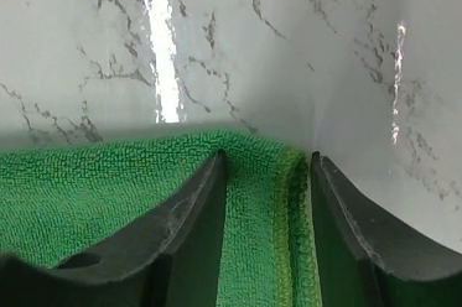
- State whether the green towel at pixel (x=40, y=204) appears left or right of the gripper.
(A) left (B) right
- A
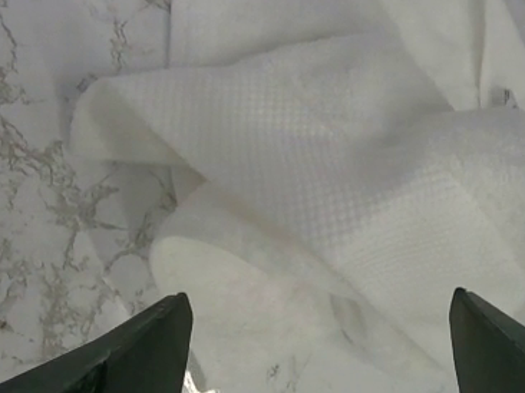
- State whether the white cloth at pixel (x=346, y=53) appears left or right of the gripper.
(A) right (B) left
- A
